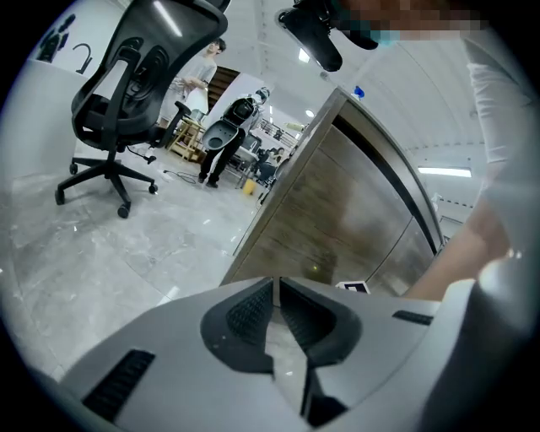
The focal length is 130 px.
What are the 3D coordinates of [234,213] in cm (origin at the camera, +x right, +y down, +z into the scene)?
(-39.7, -2.6, 135.3)

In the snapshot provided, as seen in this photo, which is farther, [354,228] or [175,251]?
[175,251]

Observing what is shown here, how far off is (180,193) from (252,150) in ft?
7.280

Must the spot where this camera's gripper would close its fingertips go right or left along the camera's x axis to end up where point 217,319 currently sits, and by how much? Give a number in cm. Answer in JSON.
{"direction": "left", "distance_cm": 3.5}

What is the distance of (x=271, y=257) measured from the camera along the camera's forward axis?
0.283 m

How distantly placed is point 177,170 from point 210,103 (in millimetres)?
4065

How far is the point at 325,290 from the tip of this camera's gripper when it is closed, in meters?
0.044

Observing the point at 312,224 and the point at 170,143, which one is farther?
the point at 170,143

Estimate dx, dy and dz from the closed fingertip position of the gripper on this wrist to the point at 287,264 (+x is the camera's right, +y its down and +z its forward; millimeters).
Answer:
(29, 63, 180)

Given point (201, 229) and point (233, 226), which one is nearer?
point (201, 229)

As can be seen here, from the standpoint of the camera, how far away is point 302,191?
0.804 feet

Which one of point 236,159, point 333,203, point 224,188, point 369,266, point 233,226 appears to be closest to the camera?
point 333,203

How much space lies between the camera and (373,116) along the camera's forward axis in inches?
7.75

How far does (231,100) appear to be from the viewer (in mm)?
2422

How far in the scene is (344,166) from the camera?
233 mm

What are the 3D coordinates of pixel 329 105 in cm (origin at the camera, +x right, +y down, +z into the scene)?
(12.6, -23.9, 21.4)

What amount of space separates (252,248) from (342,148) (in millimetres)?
285

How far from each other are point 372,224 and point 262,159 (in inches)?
126.90

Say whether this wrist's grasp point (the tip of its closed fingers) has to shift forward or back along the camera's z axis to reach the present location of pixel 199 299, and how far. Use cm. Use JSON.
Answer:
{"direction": "back", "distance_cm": 4.4}

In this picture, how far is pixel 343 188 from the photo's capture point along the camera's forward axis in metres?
0.245

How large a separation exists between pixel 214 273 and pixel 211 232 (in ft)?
1.110

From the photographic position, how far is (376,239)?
28.3 cm

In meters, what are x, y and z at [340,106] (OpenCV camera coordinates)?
(0.142, -0.225, 0.198)

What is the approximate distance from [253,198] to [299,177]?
2.429 m

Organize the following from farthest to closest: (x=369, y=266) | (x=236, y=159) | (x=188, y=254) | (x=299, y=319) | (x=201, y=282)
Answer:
(x=236, y=159) → (x=188, y=254) → (x=201, y=282) → (x=369, y=266) → (x=299, y=319)

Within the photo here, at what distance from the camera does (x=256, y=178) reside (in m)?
3.178

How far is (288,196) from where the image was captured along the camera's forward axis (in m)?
0.247
